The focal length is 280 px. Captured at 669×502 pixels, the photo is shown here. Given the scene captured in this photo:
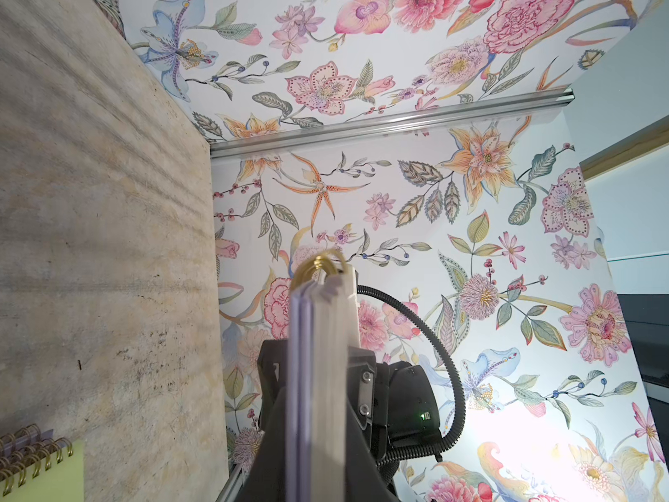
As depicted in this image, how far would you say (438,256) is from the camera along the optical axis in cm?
73.6

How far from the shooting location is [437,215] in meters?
0.751

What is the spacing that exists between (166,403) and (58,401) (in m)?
0.179

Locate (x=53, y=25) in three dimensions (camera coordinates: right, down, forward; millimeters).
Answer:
(-301, -226, 273)

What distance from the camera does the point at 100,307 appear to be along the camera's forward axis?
0.298m

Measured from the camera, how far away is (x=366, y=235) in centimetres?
74.2

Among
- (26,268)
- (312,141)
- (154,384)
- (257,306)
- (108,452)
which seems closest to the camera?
(26,268)

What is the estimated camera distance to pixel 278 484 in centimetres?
6.2

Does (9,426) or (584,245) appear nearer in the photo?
(9,426)

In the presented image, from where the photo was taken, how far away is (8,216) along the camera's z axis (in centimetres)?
21.3

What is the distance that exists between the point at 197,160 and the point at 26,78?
0.368 metres

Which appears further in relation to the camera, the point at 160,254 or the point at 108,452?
the point at 160,254

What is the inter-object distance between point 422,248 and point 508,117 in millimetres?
413

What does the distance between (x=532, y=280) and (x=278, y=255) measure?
0.634 meters

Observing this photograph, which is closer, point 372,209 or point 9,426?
point 9,426

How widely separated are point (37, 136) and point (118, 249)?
13.5 cm

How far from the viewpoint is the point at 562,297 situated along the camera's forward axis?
2.374 ft

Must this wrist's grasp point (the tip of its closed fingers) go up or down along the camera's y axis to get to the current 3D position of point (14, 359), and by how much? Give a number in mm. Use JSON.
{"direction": "down", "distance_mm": 33}

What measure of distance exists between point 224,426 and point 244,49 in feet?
2.272

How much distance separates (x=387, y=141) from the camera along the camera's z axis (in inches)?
30.70

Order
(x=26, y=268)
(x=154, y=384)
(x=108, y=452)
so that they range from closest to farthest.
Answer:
(x=26, y=268) < (x=108, y=452) < (x=154, y=384)

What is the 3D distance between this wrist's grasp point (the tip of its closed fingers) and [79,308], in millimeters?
310

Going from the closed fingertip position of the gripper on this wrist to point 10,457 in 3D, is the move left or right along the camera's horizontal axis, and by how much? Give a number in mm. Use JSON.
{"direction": "left", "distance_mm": 221}

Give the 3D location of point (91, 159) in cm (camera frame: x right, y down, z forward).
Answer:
(-28.4, -10.0, 30.6)

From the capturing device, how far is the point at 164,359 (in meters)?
0.405

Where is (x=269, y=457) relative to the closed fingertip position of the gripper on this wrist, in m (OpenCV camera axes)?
(-0.008, -0.003, -0.030)

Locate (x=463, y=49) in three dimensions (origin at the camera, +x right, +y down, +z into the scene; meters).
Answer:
(0.258, -0.381, 0.582)
